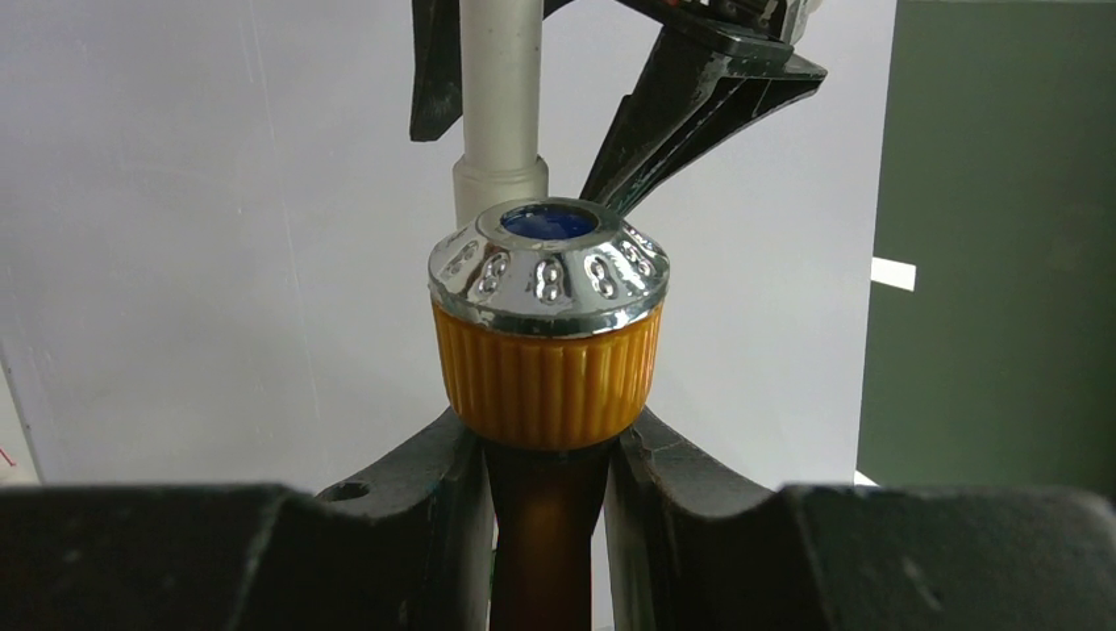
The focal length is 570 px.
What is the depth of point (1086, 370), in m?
1.46
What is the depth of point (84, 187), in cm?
48.3
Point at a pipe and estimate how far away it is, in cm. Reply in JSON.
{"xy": [502, 167], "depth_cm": 19.2}
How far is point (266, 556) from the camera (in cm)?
3.3
